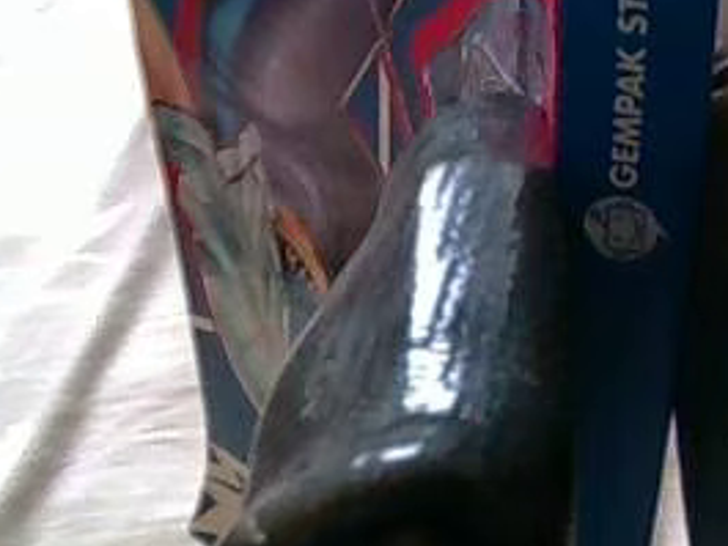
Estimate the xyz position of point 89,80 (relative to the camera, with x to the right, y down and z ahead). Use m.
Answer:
(-0.194, -0.139, 0.822)

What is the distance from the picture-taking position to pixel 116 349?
2.064ft

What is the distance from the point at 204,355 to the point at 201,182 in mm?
41

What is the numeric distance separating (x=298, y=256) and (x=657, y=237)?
4.26 inches

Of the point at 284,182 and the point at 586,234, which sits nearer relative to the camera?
the point at 586,234

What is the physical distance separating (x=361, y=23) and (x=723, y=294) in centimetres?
8.6

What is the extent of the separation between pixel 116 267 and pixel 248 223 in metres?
0.51

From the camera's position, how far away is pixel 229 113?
6.64 inches

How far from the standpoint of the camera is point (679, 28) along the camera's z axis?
0.06m

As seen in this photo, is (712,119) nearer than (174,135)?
Yes

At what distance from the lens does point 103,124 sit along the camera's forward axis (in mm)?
780

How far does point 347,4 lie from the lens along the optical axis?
0.14m

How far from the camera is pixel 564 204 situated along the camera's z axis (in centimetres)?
7.2

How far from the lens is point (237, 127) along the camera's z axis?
0.556 feet

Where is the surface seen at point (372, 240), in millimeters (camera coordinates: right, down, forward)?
(1, -2, 70)

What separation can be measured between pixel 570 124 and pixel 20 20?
89.9 centimetres

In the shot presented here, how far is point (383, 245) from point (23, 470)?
0.55 metres

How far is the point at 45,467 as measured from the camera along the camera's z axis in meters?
0.58

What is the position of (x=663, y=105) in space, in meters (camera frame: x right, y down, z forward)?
(0.019, -0.011, 0.067)

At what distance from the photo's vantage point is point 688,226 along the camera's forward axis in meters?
0.07
